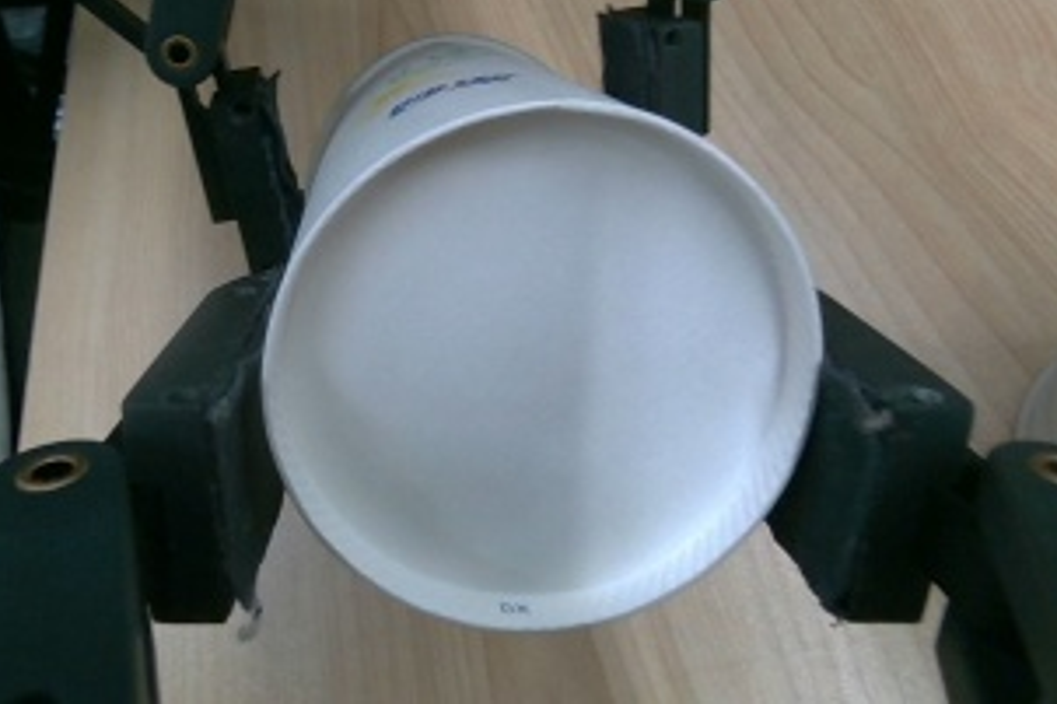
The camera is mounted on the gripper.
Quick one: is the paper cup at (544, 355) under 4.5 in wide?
yes

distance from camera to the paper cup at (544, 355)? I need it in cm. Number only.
7.4

